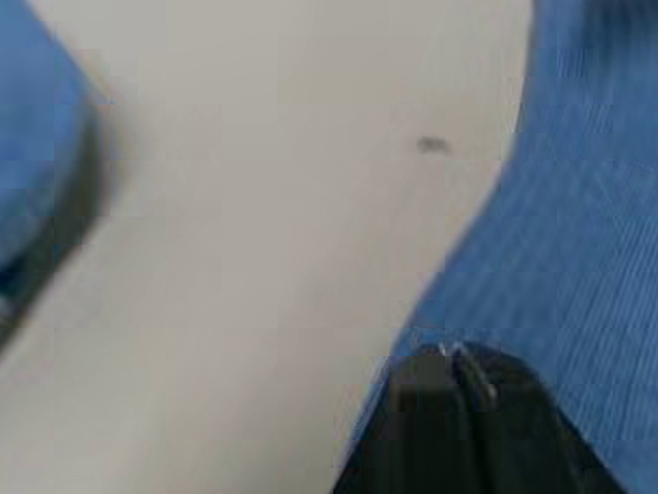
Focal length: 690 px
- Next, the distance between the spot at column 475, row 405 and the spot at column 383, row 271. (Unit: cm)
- ~6 centimetres
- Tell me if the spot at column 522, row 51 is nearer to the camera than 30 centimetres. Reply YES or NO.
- YES
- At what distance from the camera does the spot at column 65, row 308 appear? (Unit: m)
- ~0.13 metres
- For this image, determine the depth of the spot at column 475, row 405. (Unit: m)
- ~0.07 metres
